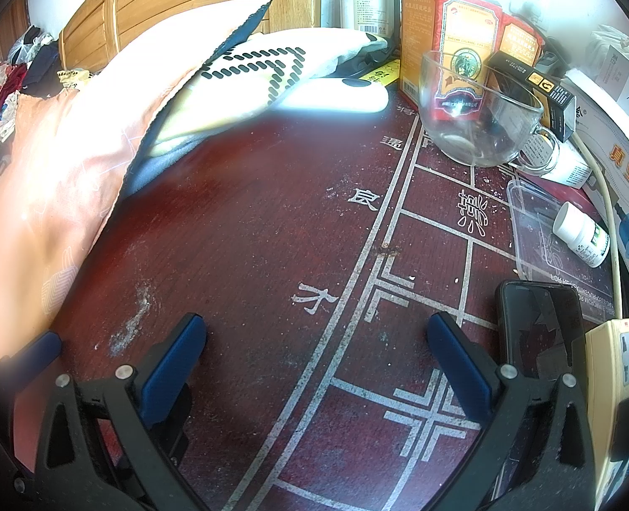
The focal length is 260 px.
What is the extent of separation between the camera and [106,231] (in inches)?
5.03

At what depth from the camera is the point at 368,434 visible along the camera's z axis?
7.7 centimetres

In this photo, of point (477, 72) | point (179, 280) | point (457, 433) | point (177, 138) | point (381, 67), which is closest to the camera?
point (457, 433)

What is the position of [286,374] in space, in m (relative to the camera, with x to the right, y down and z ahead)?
(-0.011, 0.045, 0.091)

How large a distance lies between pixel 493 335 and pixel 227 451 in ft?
0.400

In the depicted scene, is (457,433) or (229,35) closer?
(457,433)

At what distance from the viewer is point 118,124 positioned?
95mm

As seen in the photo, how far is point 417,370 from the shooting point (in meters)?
0.090

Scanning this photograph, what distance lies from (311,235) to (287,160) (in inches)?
2.45

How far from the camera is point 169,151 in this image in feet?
0.465

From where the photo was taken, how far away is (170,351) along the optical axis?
0.233 ft

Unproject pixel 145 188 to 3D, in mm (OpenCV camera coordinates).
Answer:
(-117, -45, 148)

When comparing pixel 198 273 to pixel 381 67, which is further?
pixel 381 67

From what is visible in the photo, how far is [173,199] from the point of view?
0.462 ft

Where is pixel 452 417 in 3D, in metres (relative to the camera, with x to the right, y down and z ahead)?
(0.054, 0.064, 0.077)

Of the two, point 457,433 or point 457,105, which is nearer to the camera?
point 457,433

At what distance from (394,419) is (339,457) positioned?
0.025 meters

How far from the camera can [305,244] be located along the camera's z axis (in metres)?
0.124

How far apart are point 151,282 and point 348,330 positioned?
0.096 metres

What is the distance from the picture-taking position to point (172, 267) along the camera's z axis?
0.116 metres

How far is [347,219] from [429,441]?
11.0cm

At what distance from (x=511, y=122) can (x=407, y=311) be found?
0.451ft

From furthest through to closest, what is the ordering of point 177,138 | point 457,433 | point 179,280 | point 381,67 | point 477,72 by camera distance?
1. point 381,67
2. point 477,72
3. point 177,138
4. point 179,280
5. point 457,433
